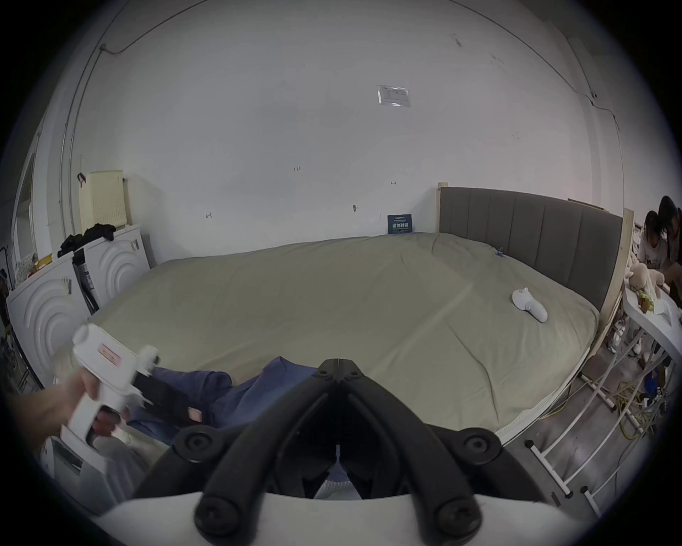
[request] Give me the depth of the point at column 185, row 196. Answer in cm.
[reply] Approx. 105.5 cm.
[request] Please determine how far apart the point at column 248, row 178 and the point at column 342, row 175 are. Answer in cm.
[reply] Approx. 59.5 cm.
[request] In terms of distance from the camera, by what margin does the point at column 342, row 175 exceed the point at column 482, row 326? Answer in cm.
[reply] Approx. 78.3 cm.
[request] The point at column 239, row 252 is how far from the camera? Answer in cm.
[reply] Approx. 125.2 cm.
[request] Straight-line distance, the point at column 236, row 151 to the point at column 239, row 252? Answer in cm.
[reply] Approx. 66.8 cm.
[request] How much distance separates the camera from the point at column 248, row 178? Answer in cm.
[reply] Approx. 109.3 cm.
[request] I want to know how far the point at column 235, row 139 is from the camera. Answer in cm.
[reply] Approx. 98.3 cm.
